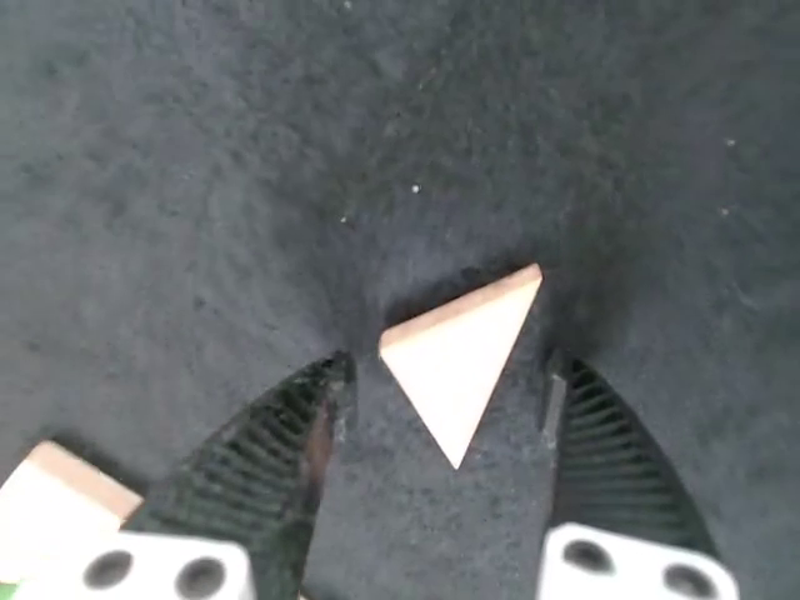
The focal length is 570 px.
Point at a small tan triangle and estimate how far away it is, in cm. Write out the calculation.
Position in the image: (445, 355)
Endpoints: (400, 324), (502, 369)
Size in the image = √((502 - 400)² + (369 - 324)²) = 111 px
Real size ≈ 2.3 cm
Depth = focal length × real size / size in the image = 570 × 2.3 / 111 = 11.8 cm
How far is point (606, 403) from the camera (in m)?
0.104
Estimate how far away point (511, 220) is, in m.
0.107
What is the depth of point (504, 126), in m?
0.100
